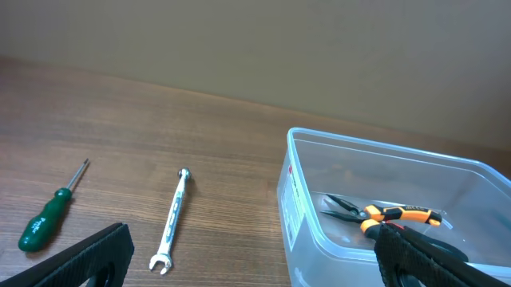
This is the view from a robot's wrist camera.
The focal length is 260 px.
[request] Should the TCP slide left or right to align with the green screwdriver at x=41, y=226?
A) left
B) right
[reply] A
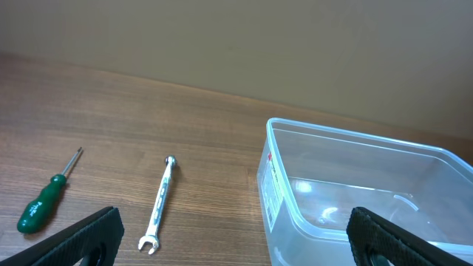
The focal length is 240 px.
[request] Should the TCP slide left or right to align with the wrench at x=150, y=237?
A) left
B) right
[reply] A
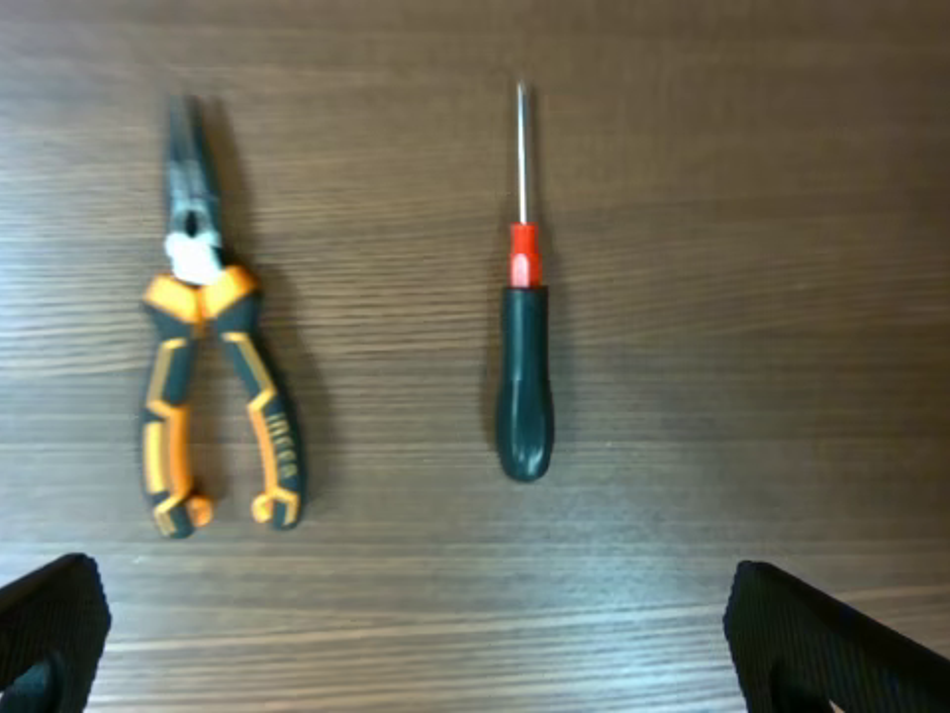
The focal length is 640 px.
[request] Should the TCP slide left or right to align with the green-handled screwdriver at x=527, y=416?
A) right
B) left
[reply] A
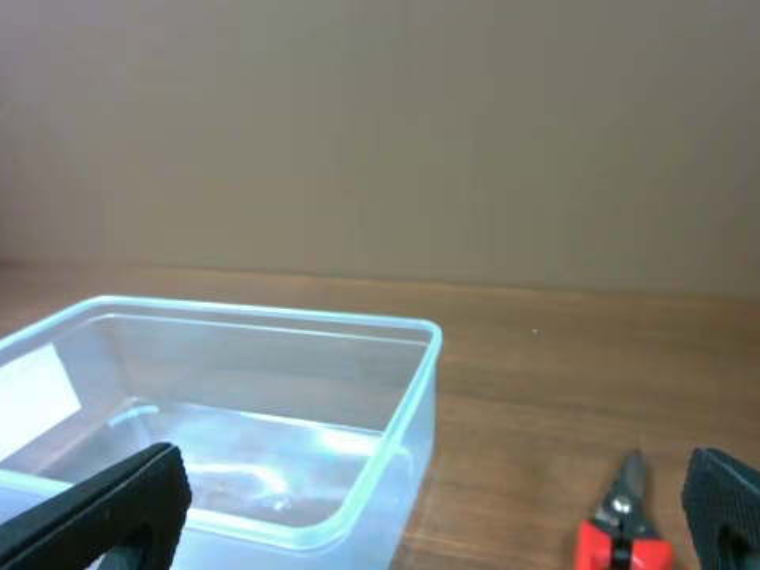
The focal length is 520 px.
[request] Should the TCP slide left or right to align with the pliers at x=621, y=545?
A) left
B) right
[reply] B
